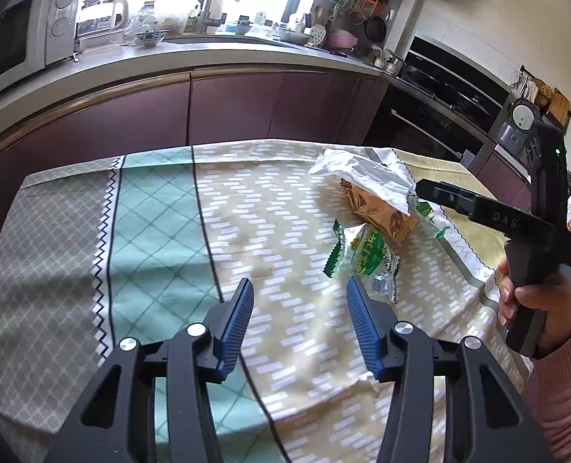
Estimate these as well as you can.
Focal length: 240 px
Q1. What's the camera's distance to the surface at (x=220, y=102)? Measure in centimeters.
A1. The surface at (x=220, y=102) sits about 56.5 centimeters away.

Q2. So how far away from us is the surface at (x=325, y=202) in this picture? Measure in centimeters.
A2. That's 26.9 centimeters.

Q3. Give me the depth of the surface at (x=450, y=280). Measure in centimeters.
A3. 23.5 centimeters or so.

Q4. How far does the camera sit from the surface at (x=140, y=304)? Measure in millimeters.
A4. It's 143 millimeters away.

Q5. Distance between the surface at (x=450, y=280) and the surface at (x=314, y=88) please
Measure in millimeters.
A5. Roughly 905 millimeters in a straight line.

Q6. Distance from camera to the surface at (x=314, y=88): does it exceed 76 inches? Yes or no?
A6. No.

